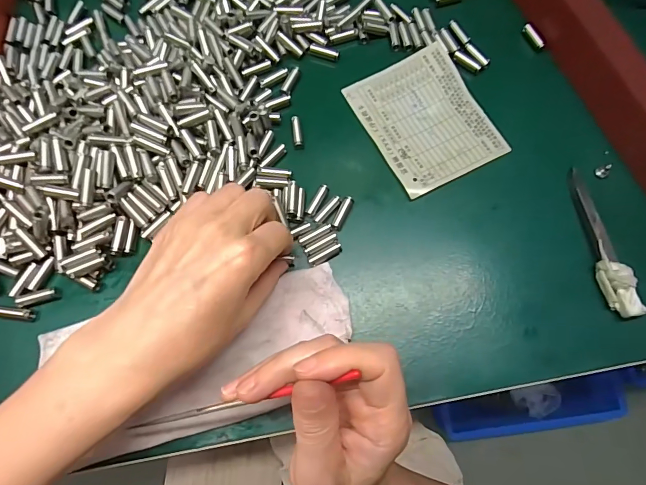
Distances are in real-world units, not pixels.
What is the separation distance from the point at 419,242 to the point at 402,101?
11.7 cm

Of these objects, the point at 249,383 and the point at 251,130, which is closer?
the point at 249,383

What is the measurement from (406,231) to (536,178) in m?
0.104

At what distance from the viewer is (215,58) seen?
0.303 metres

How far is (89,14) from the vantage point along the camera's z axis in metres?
0.339

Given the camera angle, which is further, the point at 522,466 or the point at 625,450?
the point at 522,466

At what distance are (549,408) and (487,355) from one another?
2.472 feet

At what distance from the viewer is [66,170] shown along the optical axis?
269mm

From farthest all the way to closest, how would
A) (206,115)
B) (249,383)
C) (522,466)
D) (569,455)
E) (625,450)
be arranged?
1. (522,466)
2. (569,455)
3. (625,450)
4. (206,115)
5. (249,383)

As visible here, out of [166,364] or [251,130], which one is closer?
[166,364]

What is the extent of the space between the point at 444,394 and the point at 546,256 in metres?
0.120

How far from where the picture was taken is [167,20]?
1.081 feet

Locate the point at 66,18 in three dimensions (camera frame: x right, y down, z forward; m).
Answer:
(-0.217, -0.189, 0.336)

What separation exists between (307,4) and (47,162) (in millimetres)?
235

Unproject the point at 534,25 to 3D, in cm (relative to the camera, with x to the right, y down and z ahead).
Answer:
(17.3, -17.7, 31.3)

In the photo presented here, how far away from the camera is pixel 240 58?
31.0cm

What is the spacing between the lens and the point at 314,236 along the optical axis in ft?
0.882

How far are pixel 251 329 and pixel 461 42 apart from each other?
280 mm

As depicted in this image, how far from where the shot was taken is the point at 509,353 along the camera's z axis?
248mm

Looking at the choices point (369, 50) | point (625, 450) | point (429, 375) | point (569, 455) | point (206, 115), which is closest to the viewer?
point (429, 375)

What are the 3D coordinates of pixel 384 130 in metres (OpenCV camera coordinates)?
(0.048, -0.086, 0.298)

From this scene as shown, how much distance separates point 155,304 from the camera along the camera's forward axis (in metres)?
0.189

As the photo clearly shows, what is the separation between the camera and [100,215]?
26.9 cm
